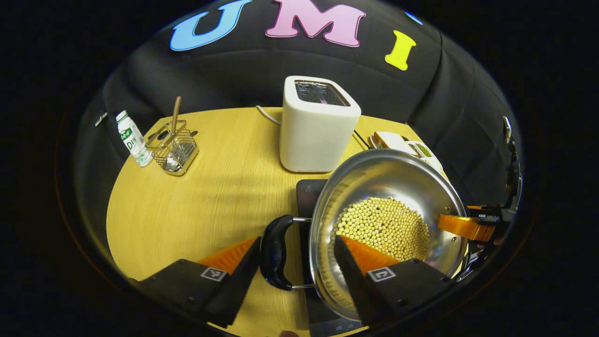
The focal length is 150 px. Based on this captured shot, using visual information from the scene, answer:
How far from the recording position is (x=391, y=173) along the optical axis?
0.217 m

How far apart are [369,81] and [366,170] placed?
553mm

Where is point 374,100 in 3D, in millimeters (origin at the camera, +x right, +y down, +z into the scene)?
(356, -379, 566)

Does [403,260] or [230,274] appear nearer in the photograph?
[230,274]

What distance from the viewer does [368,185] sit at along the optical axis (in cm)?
22.2

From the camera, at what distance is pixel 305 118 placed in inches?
7.54

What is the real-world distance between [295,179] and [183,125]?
0.284 m

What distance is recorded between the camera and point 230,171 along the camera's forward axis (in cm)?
29.7

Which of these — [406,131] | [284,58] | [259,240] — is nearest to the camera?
[259,240]

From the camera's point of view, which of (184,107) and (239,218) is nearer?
(239,218)

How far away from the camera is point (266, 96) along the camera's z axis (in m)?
0.538

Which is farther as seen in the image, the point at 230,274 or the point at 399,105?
the point at 399,105

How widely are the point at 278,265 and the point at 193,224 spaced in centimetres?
20.3

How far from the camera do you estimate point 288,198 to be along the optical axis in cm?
27.4

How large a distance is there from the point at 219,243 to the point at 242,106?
586 mm

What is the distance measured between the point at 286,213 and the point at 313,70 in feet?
1.901

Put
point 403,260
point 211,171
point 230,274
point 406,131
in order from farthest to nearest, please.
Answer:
point 406,131 > point 211,171 > point 403,260 > point 230,274

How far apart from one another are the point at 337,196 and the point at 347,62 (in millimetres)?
589

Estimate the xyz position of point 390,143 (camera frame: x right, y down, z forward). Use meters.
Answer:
(0.250, -0.087, 0.351)

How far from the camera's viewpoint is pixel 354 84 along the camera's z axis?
0.501 meters

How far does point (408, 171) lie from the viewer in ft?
0.687

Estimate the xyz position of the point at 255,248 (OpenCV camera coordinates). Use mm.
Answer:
(-40, 80, 116)

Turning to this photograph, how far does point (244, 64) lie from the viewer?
0.392 metres
